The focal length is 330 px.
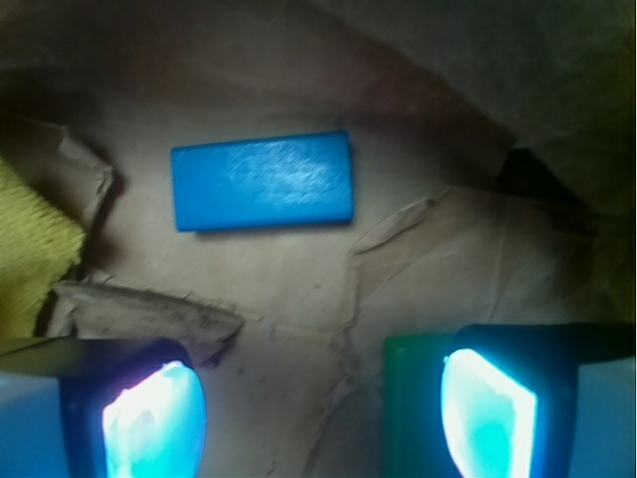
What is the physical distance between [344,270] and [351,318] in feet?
0.060

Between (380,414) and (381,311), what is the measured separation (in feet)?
0.128

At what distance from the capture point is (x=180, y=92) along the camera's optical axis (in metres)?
0.121

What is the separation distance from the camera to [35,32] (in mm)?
104

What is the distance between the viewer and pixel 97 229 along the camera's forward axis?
12.8 centimetres

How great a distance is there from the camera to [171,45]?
10.8cm

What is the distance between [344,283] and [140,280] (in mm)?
80

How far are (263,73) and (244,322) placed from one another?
90 mm

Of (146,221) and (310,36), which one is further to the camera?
(146,221)

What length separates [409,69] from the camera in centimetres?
10.3

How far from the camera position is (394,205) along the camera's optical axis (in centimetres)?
12.2

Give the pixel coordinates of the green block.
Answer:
(410, 398)

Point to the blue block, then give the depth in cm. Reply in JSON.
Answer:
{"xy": [262, 180], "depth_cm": 11.0}

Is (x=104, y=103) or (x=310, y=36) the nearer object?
(x=310, y=36)

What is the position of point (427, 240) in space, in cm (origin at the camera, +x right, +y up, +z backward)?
(4.6, 0.1, -12.0)

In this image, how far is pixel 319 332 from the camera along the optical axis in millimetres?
125

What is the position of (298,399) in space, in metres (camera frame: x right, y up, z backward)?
(-0.002, -0.060, -0.125)

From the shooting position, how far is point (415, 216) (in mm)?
120
